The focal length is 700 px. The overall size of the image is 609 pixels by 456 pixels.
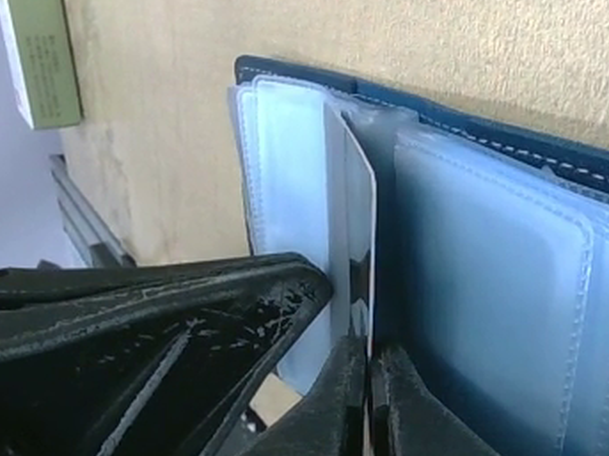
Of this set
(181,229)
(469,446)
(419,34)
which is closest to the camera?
(469,446)

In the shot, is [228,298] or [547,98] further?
[228,298]

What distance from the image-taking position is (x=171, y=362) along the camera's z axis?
0.540ft

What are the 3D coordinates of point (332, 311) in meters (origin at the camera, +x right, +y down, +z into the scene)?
(0.008, 0.022, 0.180)

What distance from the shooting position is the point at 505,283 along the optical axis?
111 mm

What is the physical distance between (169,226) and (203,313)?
19.4 cm

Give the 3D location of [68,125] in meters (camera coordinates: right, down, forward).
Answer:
(-0.161, -0.070, 0.502)

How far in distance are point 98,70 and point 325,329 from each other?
0.295 metres

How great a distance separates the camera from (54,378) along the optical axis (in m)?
0.155

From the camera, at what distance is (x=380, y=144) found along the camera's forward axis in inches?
5.52

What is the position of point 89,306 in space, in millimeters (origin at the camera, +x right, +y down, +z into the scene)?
(-48, 18, 160)

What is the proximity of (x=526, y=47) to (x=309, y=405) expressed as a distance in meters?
0.065

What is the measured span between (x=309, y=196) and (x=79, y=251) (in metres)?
0.525

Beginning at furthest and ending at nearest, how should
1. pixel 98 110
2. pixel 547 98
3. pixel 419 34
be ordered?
pixel 98 110
pixel 419 34
pixel 547 98

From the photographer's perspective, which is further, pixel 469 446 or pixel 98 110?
pixel 98 110

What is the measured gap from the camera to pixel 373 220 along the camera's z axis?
143 mm

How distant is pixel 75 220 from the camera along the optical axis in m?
0.642

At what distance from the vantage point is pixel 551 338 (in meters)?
0.103

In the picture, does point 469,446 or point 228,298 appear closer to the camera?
point 469,446

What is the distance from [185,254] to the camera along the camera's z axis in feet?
1.105

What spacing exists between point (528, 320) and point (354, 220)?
2.19 inches

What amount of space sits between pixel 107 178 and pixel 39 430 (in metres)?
0.337

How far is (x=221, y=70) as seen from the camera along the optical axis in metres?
0.238
